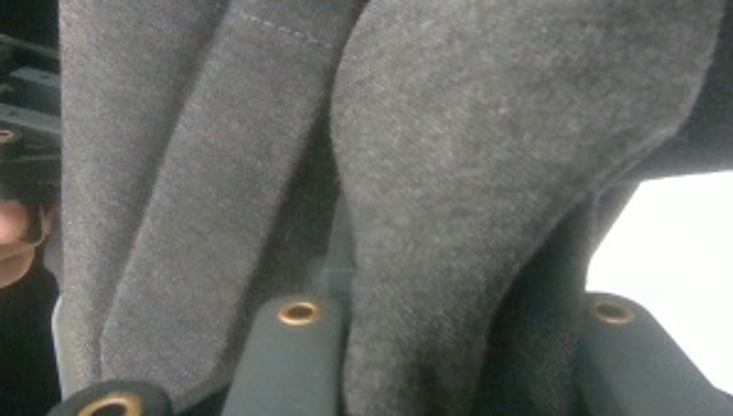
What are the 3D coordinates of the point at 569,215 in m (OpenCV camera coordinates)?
(0.024, 0.001, 0.063)

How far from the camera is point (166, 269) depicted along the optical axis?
0.11 m

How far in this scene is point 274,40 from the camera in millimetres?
88

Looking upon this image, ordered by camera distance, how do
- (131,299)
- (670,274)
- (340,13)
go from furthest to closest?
1. (670,274)
2. (131,299)
3. (340,13)

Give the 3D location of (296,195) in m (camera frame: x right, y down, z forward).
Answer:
(-0.013, -0.002, 0.097)

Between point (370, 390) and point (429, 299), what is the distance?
13 millimetres

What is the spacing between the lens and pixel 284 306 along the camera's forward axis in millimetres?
80

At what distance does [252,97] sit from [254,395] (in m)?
0.05

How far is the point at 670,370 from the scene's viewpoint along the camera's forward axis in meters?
0.06

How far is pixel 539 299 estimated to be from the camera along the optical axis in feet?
0.22

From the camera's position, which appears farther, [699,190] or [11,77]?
[699,190]

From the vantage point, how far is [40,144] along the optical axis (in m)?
0.16

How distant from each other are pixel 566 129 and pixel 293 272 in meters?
0.06

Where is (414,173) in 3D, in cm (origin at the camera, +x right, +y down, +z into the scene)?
(0.6, -0.4, 6.6)

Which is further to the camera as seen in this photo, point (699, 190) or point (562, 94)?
point (699, 190)

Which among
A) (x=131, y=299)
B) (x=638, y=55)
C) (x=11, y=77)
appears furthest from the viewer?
(x=11, y=77)

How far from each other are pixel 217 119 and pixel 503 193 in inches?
2.20

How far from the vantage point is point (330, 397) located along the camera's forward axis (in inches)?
2.43

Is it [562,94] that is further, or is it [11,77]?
[11,77]

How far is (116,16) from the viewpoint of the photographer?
0.295 ft

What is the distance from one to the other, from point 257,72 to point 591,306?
0.07m

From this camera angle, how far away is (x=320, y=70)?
88 millimetres

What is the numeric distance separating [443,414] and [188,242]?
0.06 metres
